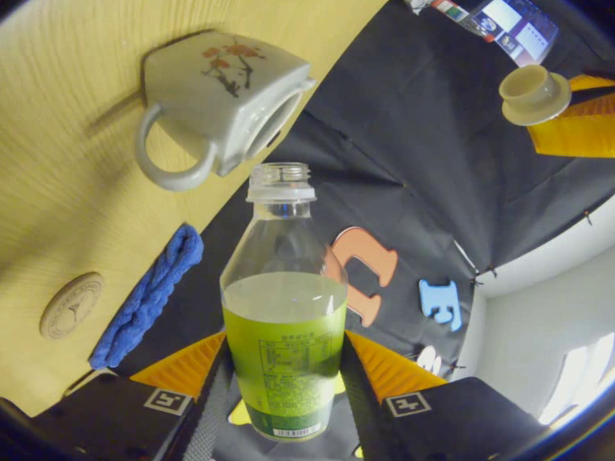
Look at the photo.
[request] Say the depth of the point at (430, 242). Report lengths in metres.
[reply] around 1.177 metres
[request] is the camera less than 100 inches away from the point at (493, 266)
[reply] yes
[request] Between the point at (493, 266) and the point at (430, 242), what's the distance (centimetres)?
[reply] around 76.2 centimetres
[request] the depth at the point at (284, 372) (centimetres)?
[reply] around 9.4 centimetres
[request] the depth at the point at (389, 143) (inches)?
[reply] around 38.7 inches
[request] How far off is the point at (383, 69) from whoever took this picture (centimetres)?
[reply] around 67.3 centimetres
